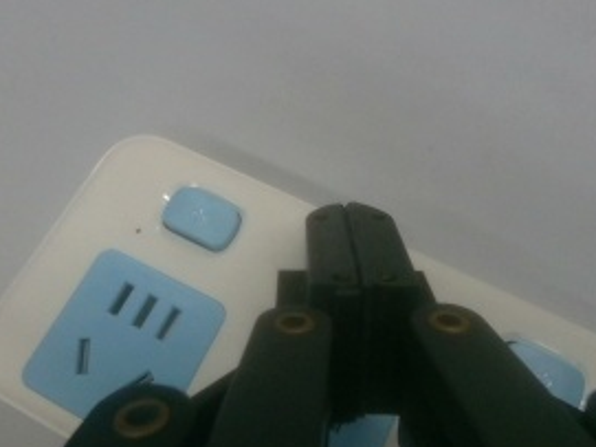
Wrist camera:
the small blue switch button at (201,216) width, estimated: 1 centimeter
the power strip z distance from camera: 11 centimeters
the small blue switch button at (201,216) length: 2 centimeters
